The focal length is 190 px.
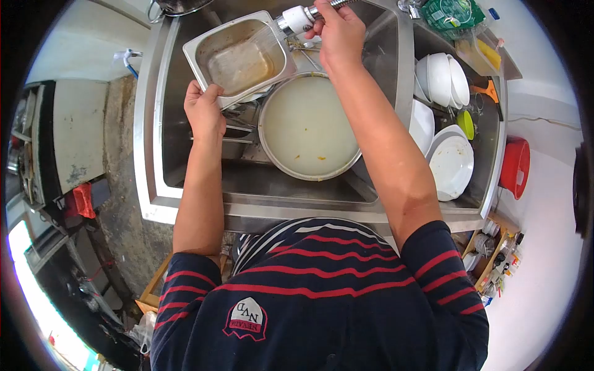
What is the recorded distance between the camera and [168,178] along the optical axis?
0.357 meters

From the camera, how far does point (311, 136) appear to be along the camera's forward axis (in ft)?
1.494

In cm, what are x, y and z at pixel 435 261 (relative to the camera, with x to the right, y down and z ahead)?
(17.8, 9.3, 18.6)

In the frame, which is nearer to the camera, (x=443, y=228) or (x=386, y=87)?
(x=443, y=228)

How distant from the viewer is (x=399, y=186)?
0.246m

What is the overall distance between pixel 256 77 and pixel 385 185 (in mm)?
348

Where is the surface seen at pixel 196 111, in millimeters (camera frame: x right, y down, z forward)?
(-169, -130, 263)

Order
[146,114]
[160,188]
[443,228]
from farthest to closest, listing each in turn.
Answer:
1. [160,188]
2. [146,114]
3. [443,228]

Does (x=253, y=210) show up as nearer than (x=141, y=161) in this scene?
No

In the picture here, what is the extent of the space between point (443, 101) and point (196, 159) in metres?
0.632

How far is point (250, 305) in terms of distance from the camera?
0.177 meters

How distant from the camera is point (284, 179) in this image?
2.186 feet

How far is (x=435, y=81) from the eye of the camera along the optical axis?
355mm

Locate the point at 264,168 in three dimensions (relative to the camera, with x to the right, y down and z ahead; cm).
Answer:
(-11.6, -7.5, 65.7)

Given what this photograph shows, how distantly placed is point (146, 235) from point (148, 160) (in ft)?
5.551

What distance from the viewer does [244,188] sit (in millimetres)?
644

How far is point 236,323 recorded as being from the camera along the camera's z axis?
155 millimetres

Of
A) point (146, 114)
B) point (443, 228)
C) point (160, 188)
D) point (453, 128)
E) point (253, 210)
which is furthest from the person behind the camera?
point (253, 210)

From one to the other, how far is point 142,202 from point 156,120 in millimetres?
192

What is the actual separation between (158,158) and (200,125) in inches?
6.45

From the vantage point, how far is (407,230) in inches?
9.72

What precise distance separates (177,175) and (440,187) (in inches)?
30.17
